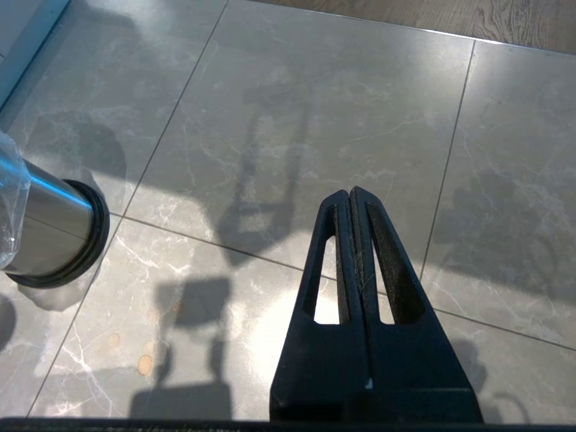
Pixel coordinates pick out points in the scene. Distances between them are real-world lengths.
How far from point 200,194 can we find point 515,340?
0.631 meters

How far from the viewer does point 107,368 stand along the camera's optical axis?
2.322 feet

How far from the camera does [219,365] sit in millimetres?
678

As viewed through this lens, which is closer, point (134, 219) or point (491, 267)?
point (491, 267)

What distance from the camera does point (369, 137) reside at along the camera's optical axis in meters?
0.767

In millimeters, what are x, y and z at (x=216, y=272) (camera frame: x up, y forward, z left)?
(-106, 732, 130)

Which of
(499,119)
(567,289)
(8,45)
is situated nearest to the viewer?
(567,289)

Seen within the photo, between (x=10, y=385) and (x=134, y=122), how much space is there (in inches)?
21.80

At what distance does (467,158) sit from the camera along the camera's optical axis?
2.345 feet

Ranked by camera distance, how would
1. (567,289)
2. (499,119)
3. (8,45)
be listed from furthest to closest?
(8,45) > (499,119) > (567,289)

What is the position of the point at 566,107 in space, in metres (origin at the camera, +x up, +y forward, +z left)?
(0.215, 0.711, -0.552)

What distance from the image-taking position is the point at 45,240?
68.7cm

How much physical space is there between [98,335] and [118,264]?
13.4cm

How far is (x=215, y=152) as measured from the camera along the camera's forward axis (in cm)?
81.3

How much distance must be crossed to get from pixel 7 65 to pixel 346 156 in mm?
754

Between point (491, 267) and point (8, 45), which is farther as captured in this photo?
point (8, 45)

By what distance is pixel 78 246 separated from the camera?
2.469 feet

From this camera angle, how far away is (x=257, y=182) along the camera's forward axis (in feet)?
2.549

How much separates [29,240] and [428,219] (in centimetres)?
68.3

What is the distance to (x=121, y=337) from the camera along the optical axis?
2.369 ft

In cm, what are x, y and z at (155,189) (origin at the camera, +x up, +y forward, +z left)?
(5.2, 80.8, 26.6)

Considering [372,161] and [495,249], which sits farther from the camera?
[372,161]

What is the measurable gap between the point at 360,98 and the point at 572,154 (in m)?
0.423
